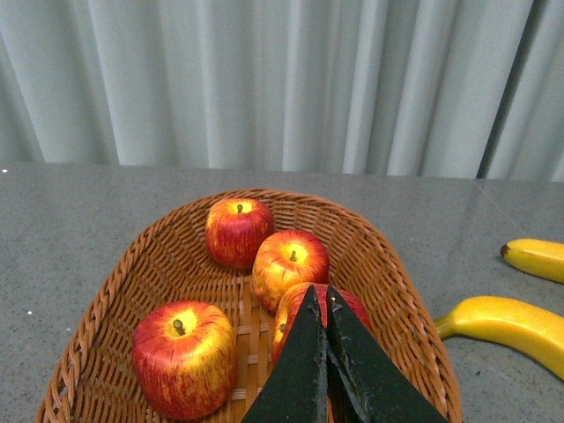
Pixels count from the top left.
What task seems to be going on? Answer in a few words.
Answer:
Picking or placing fruit
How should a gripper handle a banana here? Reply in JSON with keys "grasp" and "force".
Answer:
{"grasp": "across the middle, with a finger on each side", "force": "gentle"}
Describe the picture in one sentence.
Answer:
A black gripper reaches over a brown woven basket holding red and yellow apples, with two bananas lying on the grey surface to its right.
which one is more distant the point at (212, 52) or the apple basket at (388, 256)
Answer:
point at (212, 52)
